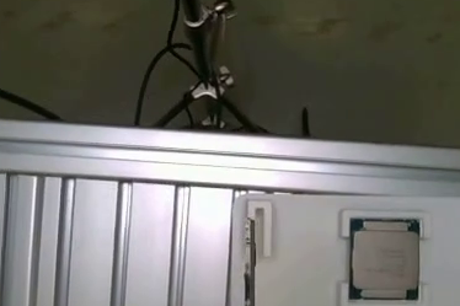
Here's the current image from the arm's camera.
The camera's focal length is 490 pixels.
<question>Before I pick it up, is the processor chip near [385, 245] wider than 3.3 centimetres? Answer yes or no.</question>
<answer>yes</answer>
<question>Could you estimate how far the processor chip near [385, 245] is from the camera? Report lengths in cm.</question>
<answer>Roughly 31.0 centimetres from the viewpoint.</answer>
